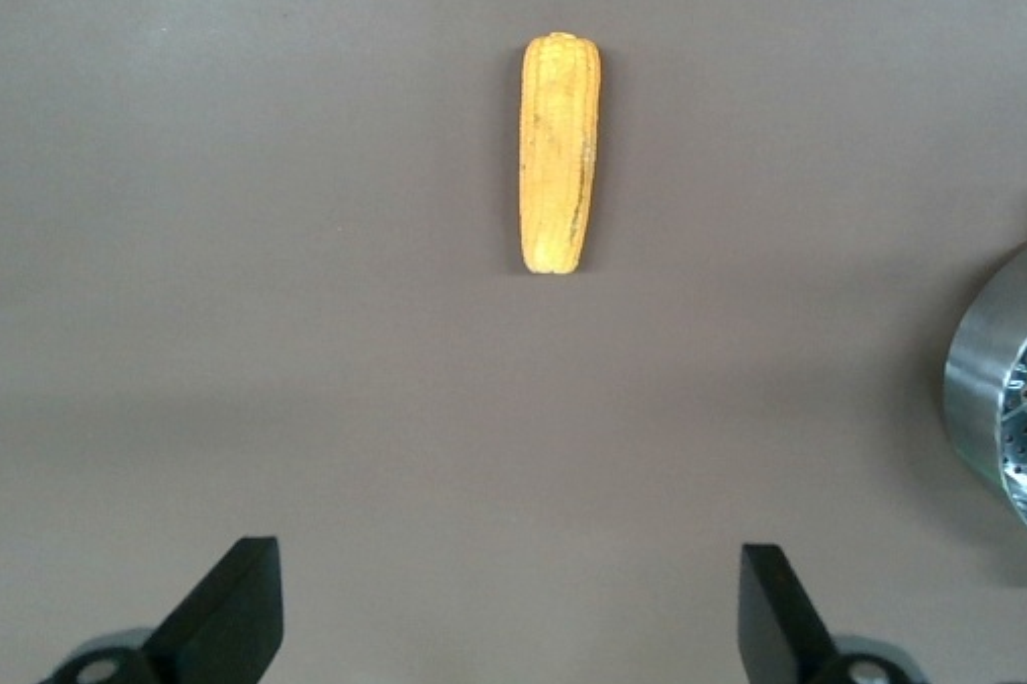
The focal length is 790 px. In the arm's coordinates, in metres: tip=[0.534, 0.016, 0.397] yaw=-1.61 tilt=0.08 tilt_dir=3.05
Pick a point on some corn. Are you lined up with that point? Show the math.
Corn: at (561, 61)
Where the gripper would land: (549, 259)
Offset right in the picture ≈ 0.010 m
Offset up in the picture ≈ 0.126 m
Picture right, in the arm's axes = (cos(yaw), sin(yaw)) = (cos(-1.61), sin(-1.61)) = (-0.039, -0.999)
Picture up, in the arm's axes = (-sin(yaw), cos(yaw)) = (0.999, -0.039)
Move = offset right · picture right + offset up · picture up = 0.010 · (-0.039, -0.999) + 0.126 · (0.999, -0.039) = (0.125, -0.015) m
New position = tip + move = (0.534, 0.016) + (0.125, -0.015) = (0.659, 0.001) m
Length of the move = √(0.125² + (-0.015)²) = 0.126 m
Lined up (within 0.02 m)? 0.126 ≥ 0.02, so no
